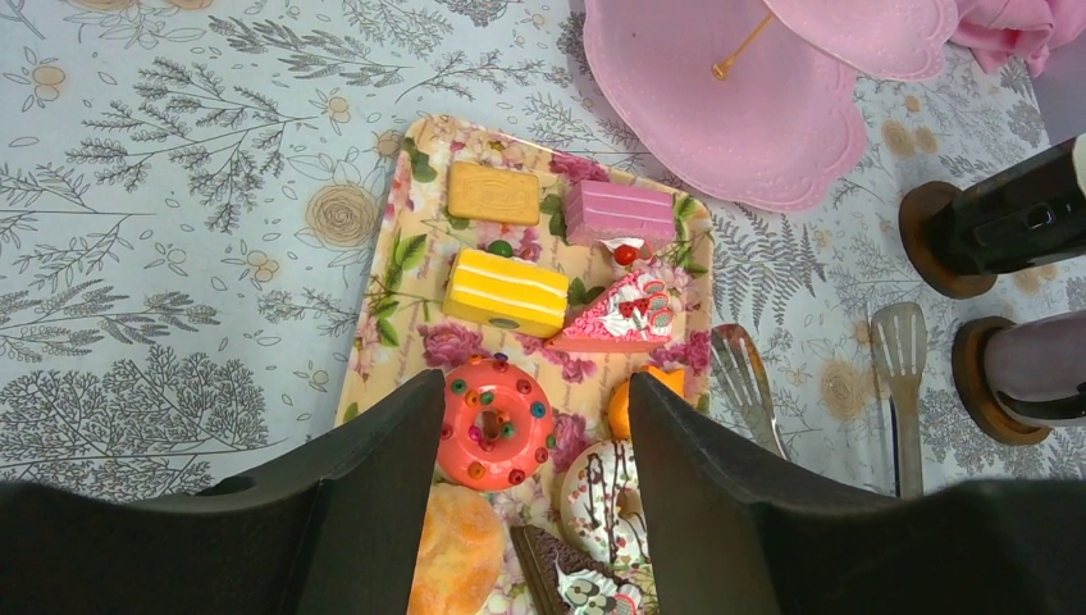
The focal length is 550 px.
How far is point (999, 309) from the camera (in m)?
0.495
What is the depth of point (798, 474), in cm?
8.0
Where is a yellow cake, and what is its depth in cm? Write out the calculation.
Position in the image: (507, 294)
Edges: (450, 279), (565, 307)
Size in the image = sqrt((565 - 450)^2 + (307 - 279)^2) = 118 px
Real size ≈ 6.4 cm
Depth = focal length * real size / size in the image = 550 * 6.4 / 118 = 29.8 cm
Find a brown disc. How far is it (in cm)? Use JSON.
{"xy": [929, 197], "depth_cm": 48.3}
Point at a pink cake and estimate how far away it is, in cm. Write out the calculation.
Position in the image: (612, 212)
Edges: (565, 214), (671, 212)
Size in the image = sqrt((671 - 565)^2 + (214 - 212)^2) = 106 px
Real size ≈ 6.8 cm
Depth = focal length * real size / size in the image = 550 * 6.8 / 106 = 35.3 cm
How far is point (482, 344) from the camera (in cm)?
31.4
